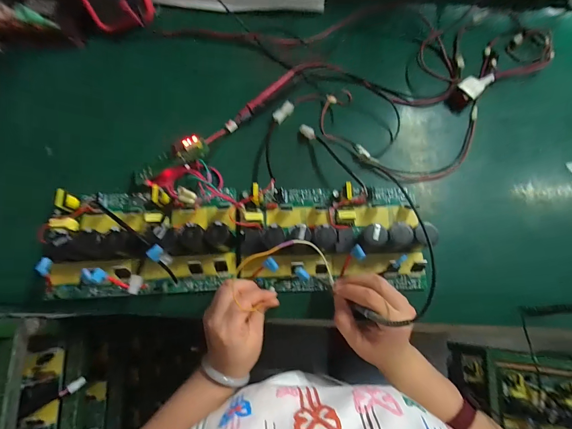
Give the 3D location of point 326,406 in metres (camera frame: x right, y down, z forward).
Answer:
(0.037, 0.175, 0.271)

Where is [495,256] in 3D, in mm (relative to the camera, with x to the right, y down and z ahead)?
(347, 70, 490)

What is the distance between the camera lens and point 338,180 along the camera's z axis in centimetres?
42.1

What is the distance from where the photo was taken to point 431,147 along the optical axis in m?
0.437

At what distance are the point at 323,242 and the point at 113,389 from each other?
48.5 cm

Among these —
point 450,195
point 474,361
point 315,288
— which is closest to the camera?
point 315,288

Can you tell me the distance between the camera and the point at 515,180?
45.4cm

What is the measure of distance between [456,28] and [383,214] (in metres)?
0.331

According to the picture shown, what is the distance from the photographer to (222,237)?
0.358 metres

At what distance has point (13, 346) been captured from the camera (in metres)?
0.334

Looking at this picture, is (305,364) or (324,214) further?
(305,364)

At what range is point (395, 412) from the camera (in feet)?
0.890

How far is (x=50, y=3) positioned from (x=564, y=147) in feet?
2.835

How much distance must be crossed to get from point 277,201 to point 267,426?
254 millimetres

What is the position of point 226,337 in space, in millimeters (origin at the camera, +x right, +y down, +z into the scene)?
(-63, 131, 319)

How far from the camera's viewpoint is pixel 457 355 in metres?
0.809

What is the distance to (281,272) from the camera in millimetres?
392

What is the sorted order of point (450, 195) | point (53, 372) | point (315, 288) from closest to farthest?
1. point (315, 288)
2. point (53, 372)
3. point (450, 195)

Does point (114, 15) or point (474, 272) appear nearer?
point (114, 15)

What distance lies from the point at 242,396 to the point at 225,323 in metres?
0.071

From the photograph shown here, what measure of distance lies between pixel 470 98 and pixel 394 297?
0.328m

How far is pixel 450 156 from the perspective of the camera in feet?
1.415

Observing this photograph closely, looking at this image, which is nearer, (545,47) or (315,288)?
(315,288)
